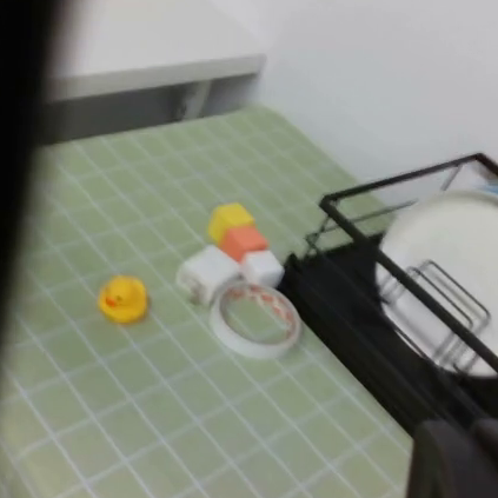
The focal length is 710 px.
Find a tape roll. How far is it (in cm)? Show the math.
Pixel: (280, 307)
Edges: (212, 306), (299, 335)
Size in the image = √((299 − 212)² + (335 − 306)²) = 92 px
Actual size ≈ 8.9 cm
Depth = focal length × actual size / size in the image = 710 × 8.9 / 92 = 68.7 cm
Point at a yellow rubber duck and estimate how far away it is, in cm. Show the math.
Pixel: (123, 300)
Edges: (99, 299), (146, 299)
Size in the image = 146 − 99 = 47 px
Actual size ≈ 4.4 cm
Depth = focal length × actual size / size in the image = 710 × 4.4 / 47 = 66.5 cm
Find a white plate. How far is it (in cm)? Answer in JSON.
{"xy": [489, 245], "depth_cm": 70.2}
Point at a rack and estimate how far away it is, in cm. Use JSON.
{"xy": [332, 289], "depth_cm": 73.1}
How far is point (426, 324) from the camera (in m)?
0.720
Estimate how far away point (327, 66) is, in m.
1.012
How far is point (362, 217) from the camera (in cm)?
85.4
